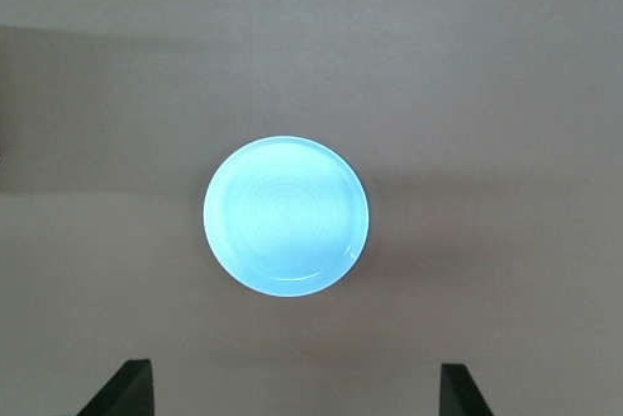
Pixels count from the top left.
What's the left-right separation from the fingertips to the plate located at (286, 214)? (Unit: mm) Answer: Left by 39 mm
